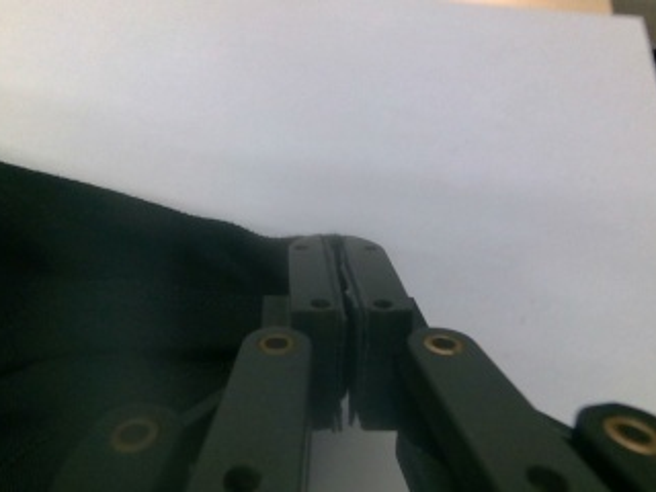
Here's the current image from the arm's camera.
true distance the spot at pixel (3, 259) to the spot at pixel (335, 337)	14.6 centimeters
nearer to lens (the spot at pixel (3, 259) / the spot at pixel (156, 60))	the spot at pixel (3, 259)
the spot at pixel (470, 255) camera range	16.3 centimeters
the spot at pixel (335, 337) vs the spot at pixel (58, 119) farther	the spot at pixel (58, 119)
